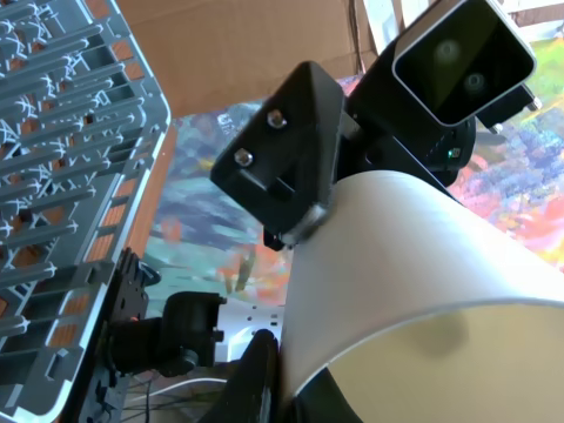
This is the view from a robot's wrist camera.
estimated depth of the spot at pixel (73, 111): 18.1 inches
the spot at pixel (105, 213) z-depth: 17.9 inches
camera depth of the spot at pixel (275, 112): 6.0 inches
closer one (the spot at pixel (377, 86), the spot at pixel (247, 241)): The spot at pixel (377, 86)
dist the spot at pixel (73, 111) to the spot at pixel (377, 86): 16.3 inches
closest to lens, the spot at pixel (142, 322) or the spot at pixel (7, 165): The spot at pixel (7, 165)
